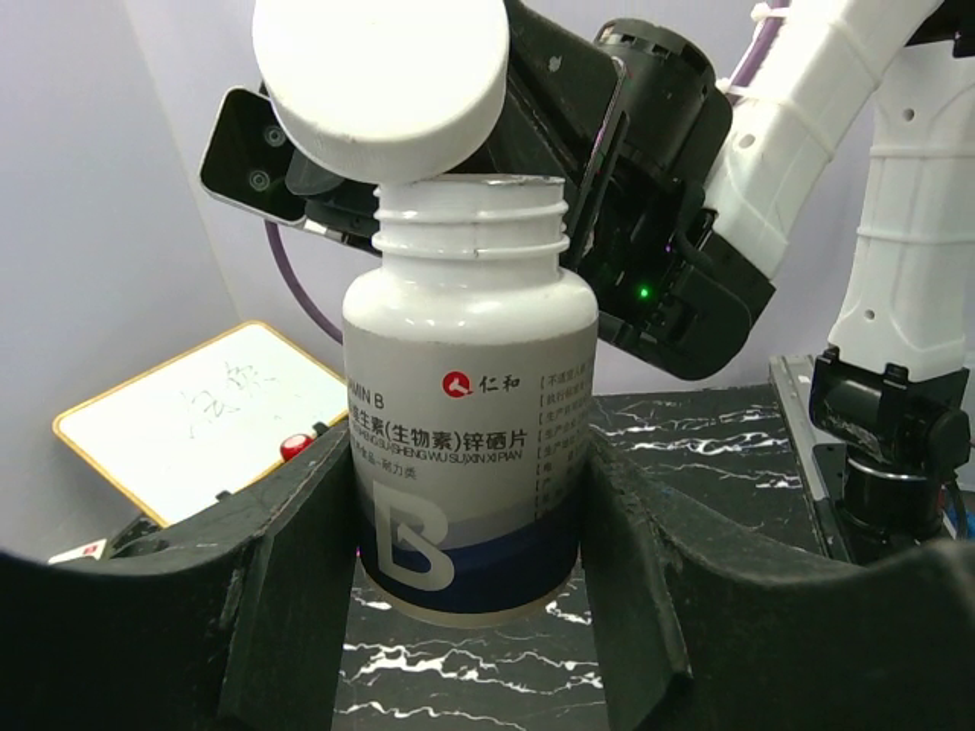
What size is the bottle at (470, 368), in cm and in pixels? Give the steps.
True span ≈ 8.4 cm
Edge pixels: (470, 175), (470, 628)
Span in pixels = 628 − 175 = 453 px
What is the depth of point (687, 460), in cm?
58.6
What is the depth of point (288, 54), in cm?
9.2
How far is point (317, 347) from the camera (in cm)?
90.0
